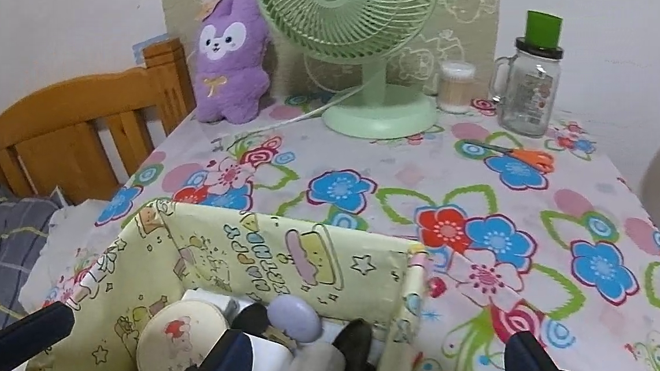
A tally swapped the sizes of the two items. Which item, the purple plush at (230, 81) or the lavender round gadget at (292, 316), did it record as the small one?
The purple plush
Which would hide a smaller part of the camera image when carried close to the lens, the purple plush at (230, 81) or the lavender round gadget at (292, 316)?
The lavender round gadget
